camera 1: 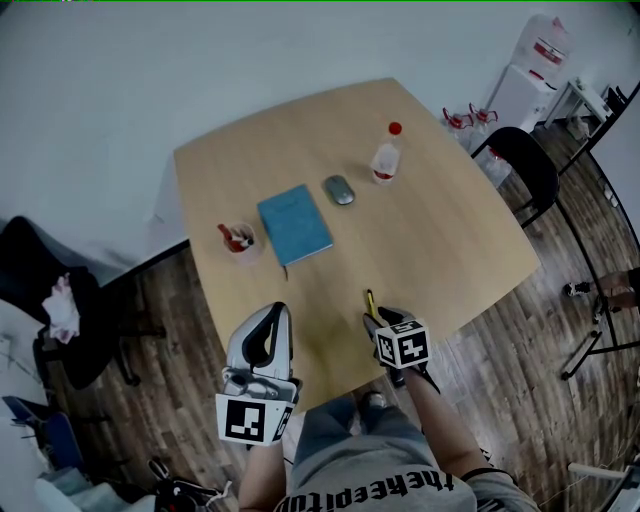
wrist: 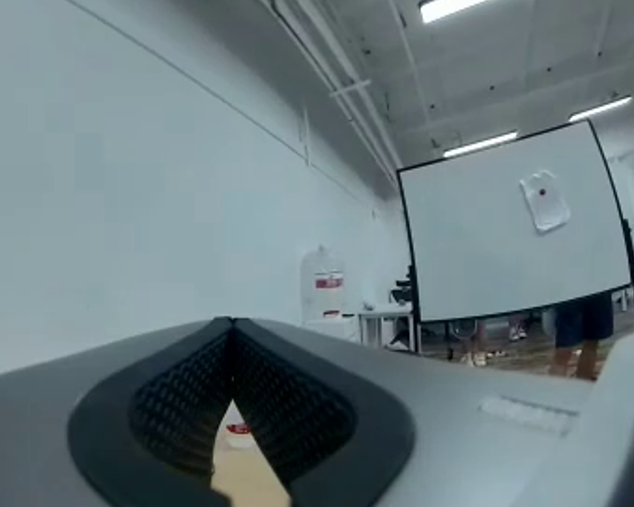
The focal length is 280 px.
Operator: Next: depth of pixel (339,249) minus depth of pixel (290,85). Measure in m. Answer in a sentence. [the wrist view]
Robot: Taking pixel (290,85) as the reference, pixel (339,249) is farther away by 0.53 m.
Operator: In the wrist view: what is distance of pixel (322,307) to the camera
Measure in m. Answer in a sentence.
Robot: In camera coordinates, pixel (322,307) has a depth of 1.85 m.
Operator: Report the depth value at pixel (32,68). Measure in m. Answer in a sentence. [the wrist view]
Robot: Pixel (32,68) has a depth from the camera of 0.42 m.
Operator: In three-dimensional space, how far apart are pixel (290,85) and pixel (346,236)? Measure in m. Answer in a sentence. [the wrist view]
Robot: The straight-line distance between pixel (290,85) and pixel (346,236) is 1.55 m.
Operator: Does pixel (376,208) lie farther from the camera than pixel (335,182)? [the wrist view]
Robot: yes
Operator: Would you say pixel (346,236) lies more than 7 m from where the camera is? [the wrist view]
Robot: no
